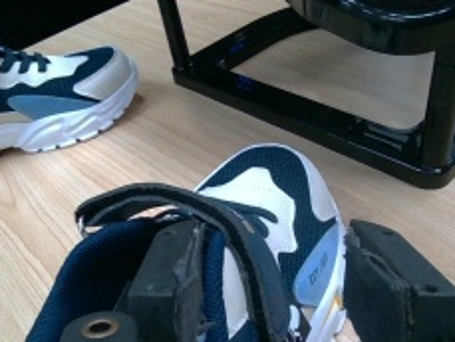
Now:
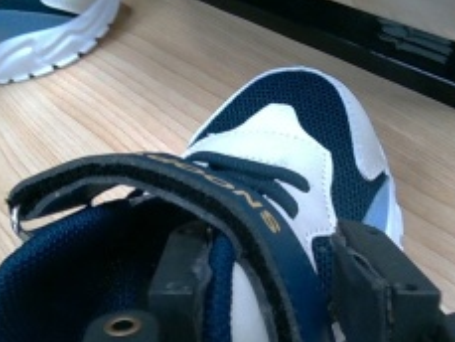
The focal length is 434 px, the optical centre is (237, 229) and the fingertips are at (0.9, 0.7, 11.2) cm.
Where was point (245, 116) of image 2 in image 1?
[233, 175]
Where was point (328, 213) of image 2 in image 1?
[291, 239]
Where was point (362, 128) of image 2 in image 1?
[318, 186]
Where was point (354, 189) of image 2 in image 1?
[310, 226]
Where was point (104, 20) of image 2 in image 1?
[121, 106]
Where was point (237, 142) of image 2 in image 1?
[227, 192]
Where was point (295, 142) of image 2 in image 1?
[269, 192]
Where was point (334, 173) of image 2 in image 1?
[296, 214]
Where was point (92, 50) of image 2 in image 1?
[109, 128]
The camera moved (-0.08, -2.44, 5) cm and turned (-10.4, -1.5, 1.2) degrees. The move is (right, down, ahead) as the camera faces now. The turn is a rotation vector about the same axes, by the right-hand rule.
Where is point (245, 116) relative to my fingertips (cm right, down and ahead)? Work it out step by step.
Same point in image 1: (233, 175)
Lens distortion: small
Corrected for the turn = (233, 175) rotated by (10.4, 1.5, -1.2) degrees = (242, 92)
Shift in y = 92 - 116 = -24 px
Pixels from centre = 92 - 229 = -137 px
Depth = (focal length * move down - pixels from centre * move ahead) / shift = (434 * (-2.44) - (-137) * 5) / (-24) = (-1058.96 - (-685)) / (-24) = -373.96 / (-24) = 15.6 cm
Right of the camera = (x - centre x) * depth / focal length = (245 - 237) * 15.6 / 434 = 0.3 cm
Down from the camera = (y - centre y) * depth / focal length = (116 - 229) * 15.6 / 434 = -4.1 cm
From the fingertips = (right, down, depth) - fingertips = (0.3, -4.1, 15.6) - (0.9, 0.7, 11.2) = (-0.6, -4.8, 4.4) cm
Between the fingers? no
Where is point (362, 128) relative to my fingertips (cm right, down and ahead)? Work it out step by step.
Same point in image 1: (318, 186)
Lens distortion: small
Corrected for the turn = (318, 186) rotated by (10.4, 1.5, -1.2) degrees = (331, 102)
Shift in x = 331 - 362 = -31 px
Pixels from centre = 331 - 237 = 94 px
Depth = (focal length * move right - pixels from centre * move ahead) / shift = (434 * (-0.08) - 94 * 5) / (-31) = (-34.72 - 470) / (-31) = -504.72 / (-31) = 16.3 cm
Right of the camera = (x - centre x) * depth / focal length = (362 - 237) * 16.3 / 434 = 4.7 cm
Down from the camera = (y - centre y) * depth / focal length = (128 - 229) * 16.3 / 434 = -3.8 cm
From the fingertips = (right, down, depth) - fingertips = (4.7, -3.8, 16.3) - (0.9, 0.7, 11.2) = (3.8, -4.5, 5.1) cm
Between the fingers? no
